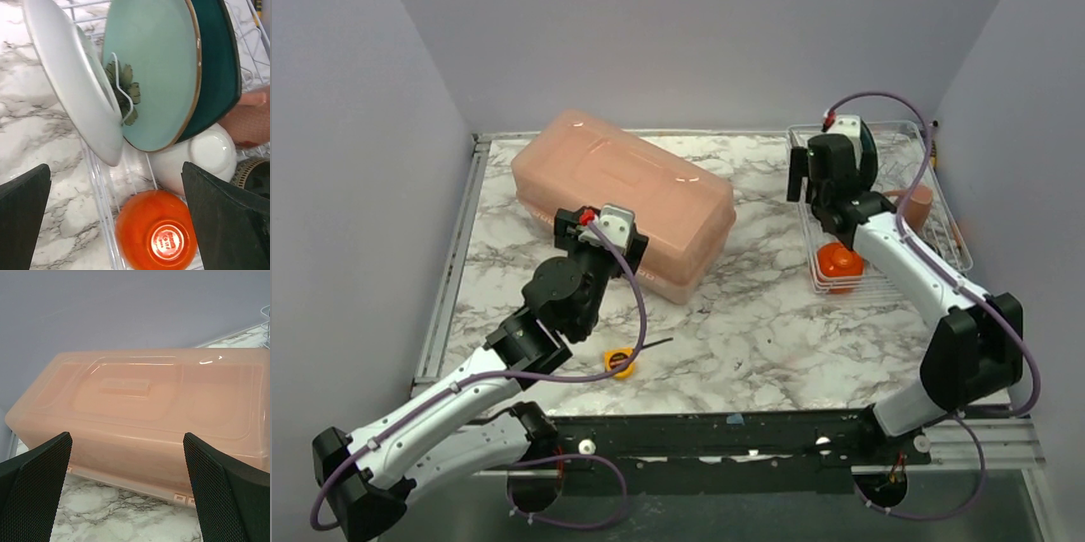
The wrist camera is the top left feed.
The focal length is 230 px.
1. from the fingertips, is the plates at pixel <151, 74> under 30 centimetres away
Yep.
